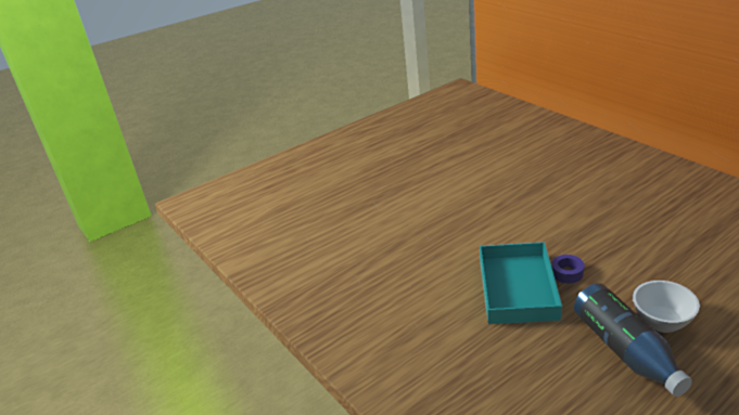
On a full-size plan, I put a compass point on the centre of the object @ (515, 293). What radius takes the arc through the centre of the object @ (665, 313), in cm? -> 22
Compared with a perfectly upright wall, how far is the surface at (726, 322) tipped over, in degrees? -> 90
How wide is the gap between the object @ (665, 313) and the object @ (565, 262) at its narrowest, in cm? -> 10
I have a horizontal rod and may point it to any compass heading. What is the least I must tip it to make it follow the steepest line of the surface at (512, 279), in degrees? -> 0
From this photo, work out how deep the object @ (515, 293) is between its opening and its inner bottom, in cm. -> 3
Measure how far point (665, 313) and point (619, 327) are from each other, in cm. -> 12
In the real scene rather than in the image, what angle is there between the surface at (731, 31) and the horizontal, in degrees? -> 90
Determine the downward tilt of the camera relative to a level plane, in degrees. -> 33
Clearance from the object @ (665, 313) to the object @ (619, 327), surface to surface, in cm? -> 1
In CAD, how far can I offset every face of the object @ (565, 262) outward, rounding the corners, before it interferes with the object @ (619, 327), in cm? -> 7
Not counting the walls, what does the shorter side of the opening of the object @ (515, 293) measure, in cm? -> 10
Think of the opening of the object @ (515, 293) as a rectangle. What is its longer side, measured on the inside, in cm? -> 15
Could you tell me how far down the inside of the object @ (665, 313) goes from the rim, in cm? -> 3
